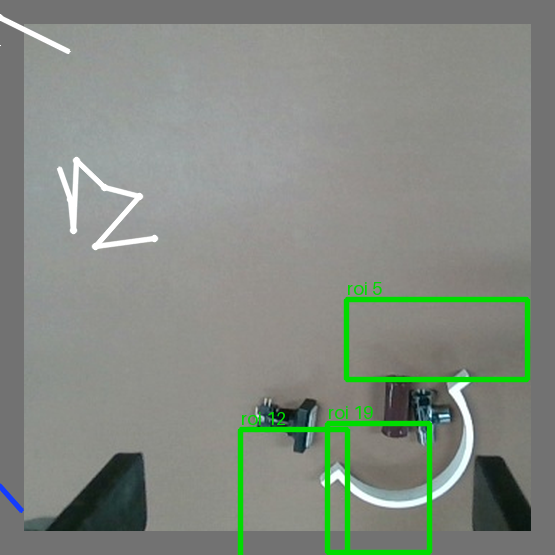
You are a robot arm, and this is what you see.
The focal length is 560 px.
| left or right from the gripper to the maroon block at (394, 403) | right |
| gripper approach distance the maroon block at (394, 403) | 416 mm |
